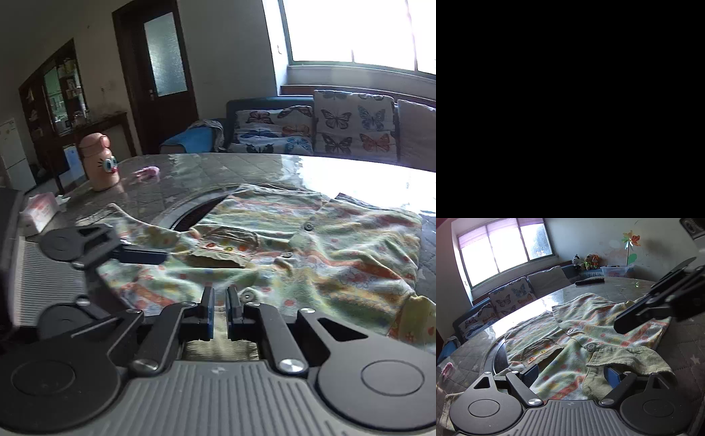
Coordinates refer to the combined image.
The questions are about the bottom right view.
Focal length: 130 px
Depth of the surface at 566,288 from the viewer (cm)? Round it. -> about 65 cm
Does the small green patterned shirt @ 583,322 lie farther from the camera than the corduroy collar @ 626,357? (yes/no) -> yes
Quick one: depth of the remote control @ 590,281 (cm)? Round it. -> about 62 cm
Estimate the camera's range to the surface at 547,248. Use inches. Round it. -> about 96 in
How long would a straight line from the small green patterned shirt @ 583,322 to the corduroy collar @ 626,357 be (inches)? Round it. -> about 6 in
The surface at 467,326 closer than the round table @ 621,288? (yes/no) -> no
